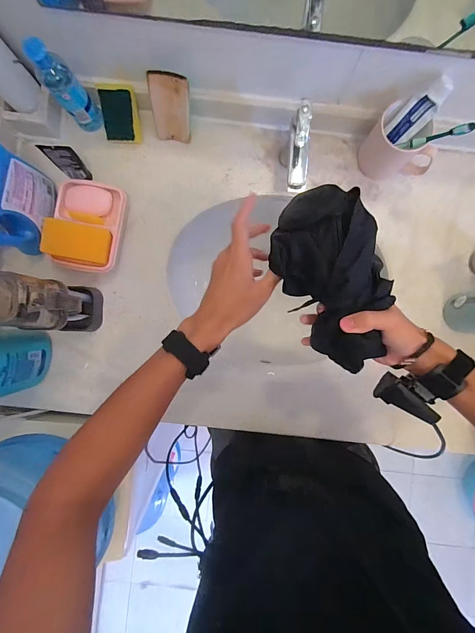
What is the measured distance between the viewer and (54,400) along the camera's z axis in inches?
23.32

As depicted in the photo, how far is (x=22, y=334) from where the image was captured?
490 millimetres

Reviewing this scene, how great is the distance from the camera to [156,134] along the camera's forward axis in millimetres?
576

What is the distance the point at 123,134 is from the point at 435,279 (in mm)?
635

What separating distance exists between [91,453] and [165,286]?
1.181 ft

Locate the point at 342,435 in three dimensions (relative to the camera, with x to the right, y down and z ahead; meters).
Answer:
(0.192, 0.217, 0.568)

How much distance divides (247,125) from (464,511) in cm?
177.6

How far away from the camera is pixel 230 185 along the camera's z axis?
1.916 ft

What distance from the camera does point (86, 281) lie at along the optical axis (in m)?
0.57

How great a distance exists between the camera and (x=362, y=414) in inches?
22.82

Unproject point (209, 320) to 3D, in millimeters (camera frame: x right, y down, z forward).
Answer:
(-31, 5, 352)

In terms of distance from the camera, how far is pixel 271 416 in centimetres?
59.7

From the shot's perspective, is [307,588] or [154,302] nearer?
[307,588]

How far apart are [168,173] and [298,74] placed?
308 millimetres

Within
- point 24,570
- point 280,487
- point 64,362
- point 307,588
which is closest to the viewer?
point 24,570

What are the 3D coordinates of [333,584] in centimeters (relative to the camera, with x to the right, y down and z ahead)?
(9.7, 27.2, 31.6)

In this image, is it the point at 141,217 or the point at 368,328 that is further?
the point at 141,217

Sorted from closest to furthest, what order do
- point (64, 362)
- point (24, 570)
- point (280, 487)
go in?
point (24, 570) < point (280, 487) < point (64, 362)

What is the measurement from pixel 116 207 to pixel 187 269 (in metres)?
0.17

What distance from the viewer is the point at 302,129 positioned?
0.47 m

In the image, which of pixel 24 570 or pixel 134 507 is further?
pixel 134 507

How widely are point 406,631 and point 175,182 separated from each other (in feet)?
2.18

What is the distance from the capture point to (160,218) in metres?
0.59
